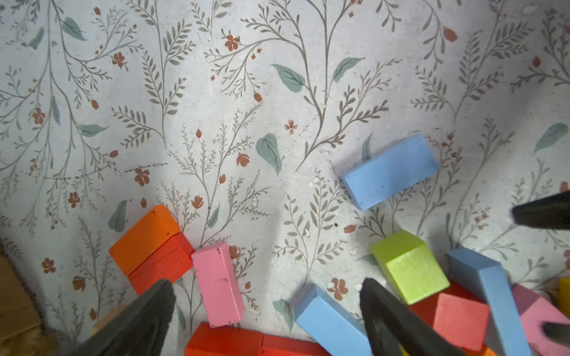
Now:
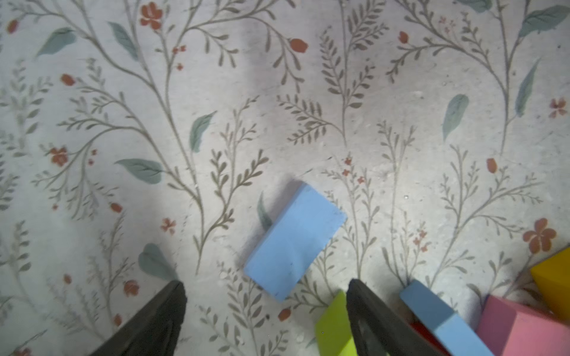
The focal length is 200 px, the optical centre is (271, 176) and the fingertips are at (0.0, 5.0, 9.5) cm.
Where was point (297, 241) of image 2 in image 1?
[394, 172]
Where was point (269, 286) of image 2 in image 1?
[358, 194]
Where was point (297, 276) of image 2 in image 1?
[381, 198]
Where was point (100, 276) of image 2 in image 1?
[223, 142]
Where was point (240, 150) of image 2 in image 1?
[370, 94]
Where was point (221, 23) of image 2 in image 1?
out of view
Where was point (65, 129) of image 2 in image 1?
[245, 25]
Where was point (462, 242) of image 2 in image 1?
[514, 236]
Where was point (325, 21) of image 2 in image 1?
[479, 25]
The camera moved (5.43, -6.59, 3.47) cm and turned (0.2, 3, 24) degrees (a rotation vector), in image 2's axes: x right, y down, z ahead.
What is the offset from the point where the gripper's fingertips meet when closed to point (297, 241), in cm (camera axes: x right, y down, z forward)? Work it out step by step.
Match in image 1: (394, 172)
Lens distortion: small
With the camera's turn undone = (394, 172) rotated by (-0.2, -3, -24) degrees = (369, 127)
Shift in y = 127 - 241 = -114 px
Pixels from centre = 127 - 176 = -49 px
Depth = (focal length · move down - pixels from centre · move ahead) / shift = (200 · (-6.59) - (-49) · 3.47) / (-114) = (-1318 - (-170.03)) / (-114) = -1147.97 / (-114) = 10.1 cm
Right of the camera ≈ 1.3 cm
Down from the camera ≈ 3.1 cm
From the fingertips = (right, down, depth) - fingertips = (1.3, 3.1, 10.1) - (0.0, 5.0, 9.5) = (1.3, -1.9, 0.6) cm
Between the fingers? maybe
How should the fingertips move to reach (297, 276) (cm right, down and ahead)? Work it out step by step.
Match in image 1: (381, 198)
Lens distortion: small
With the camera's turn undone = (381, 198) rotated by (-0.2, -3, -24) degrees = (368, 155)
Shift in y = 155 - 276 = -121 px
Pixels from centre = 155 - 176 = -21 px
Depth = (focal length · move down - pixels from centre · move ahead) / shift = (200 · (-6.59) - (-21) · 3.47) / (-121) = (-1318 - (-72.87)) / (-121) = -1245.13 / (-121) = 10.3 cm
Right of the camera ≈ 1.4 cm
Down from the camera ≈ 4.8 cm
From the fingertips = (right, down, depth) - fingertips = (1.4, 4.8, 10.3) - (0.0, 5.0, 9.5) = (1.4, -0.2, 0.8) cm
Between the fingers? maybe
